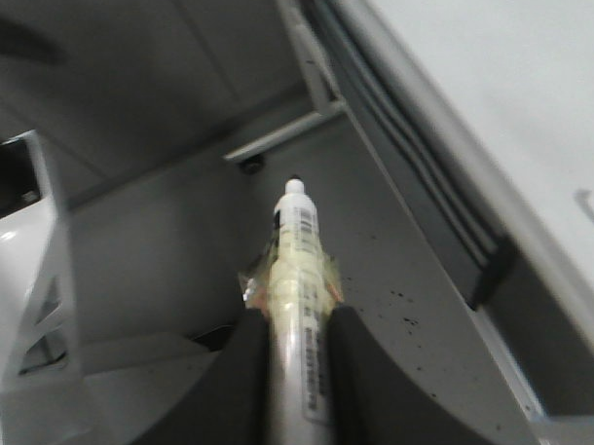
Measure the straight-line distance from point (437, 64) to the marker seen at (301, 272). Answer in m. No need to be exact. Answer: It's about 0.22 metres.
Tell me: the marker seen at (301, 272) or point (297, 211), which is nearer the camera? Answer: I'd say the marker seen at (301, 272).
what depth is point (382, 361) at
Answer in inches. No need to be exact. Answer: Depth: 3 inches.
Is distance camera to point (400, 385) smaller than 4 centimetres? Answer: No.
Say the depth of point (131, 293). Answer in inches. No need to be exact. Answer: 49 inches from the camera.
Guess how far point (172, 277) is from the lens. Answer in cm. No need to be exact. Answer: Around 122 centimetres.
